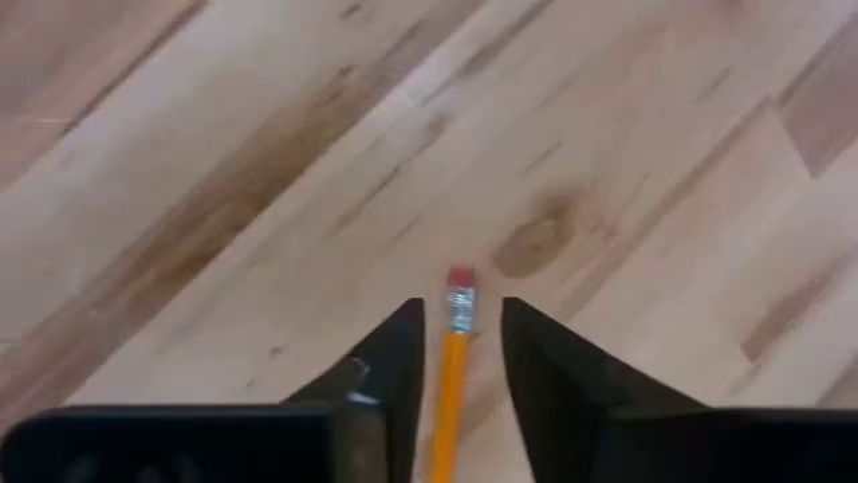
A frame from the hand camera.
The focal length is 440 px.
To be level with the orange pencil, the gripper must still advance 3 centimeters.
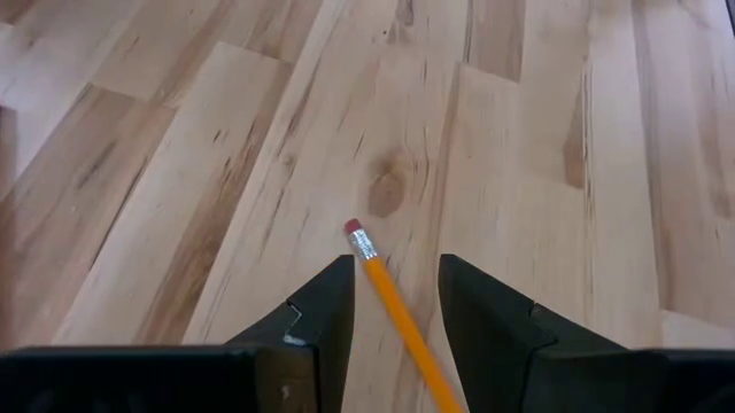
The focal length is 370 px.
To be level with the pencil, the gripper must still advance 5 centimeters.
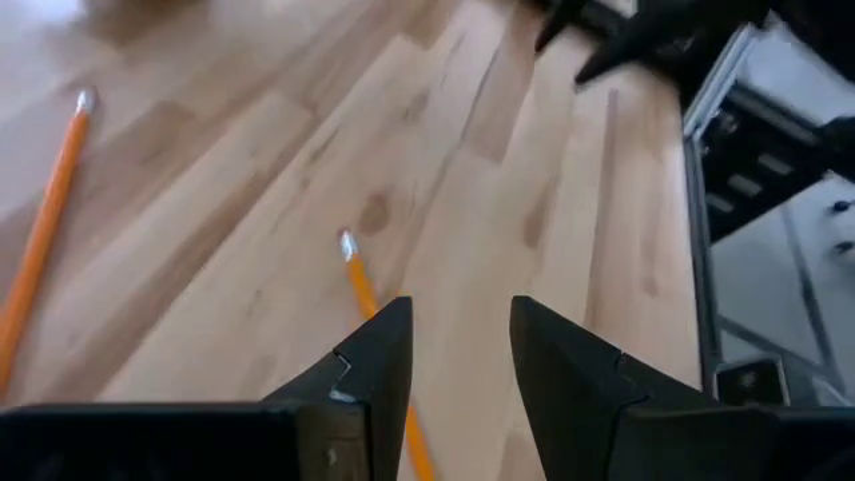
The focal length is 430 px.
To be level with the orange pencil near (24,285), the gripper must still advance 8 centimeters.
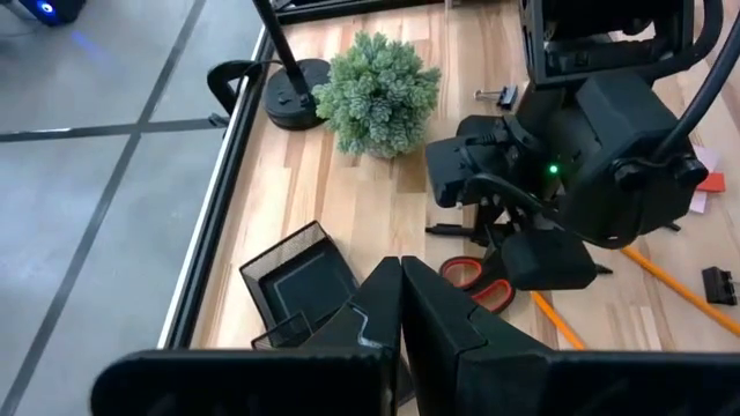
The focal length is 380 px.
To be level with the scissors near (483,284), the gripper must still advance 25 centimeters.
